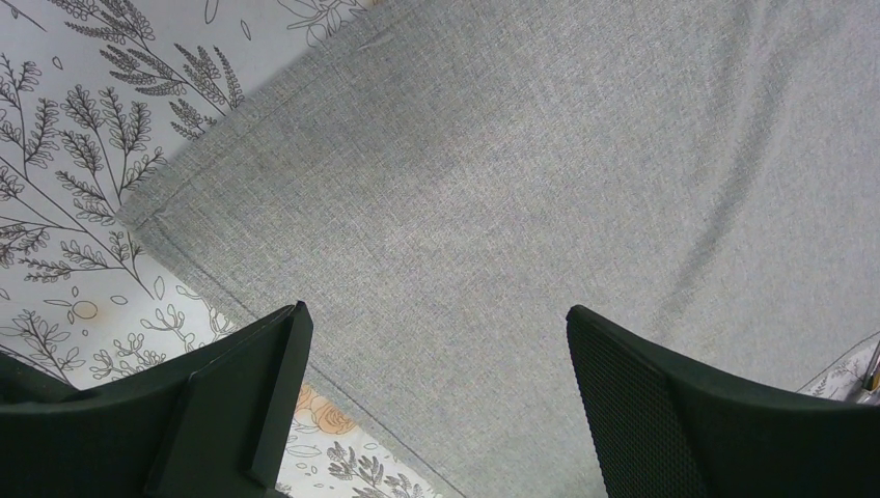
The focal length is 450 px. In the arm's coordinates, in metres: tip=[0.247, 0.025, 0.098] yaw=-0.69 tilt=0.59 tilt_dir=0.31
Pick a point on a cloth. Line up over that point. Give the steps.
Cloth: pixel (515, 160)
Where the gripper would land: (378, 229)
Offset right in the image ≈ 0.075 m
Offset up in the image ≈ 0.031 m
Image right, in the arm's axes = (cos(yaw), sin(yaw)) = (cos(-0.69), sin(-0.69)) = (0.771, -0.637)
Image up, in the arm's axes = (-sin(yaw), cos(yaw)) = (0.637, 0.771)
Move = offset right × image right + offset up × image up = 0.075 × (0.771, -0.637) + 0.031 × (0.637, 0.771) = (0.078, -0.024) m
Goal = tip + move = (0.247, 0.025) + (0.078, -0.024) = (0.325, 0.001) m
Length of the move = √(0.078² + (-0.024)²) = 0.082 m
Lined up before the move (within 0.02 m)? 0.082 ≥ 0.02, so no
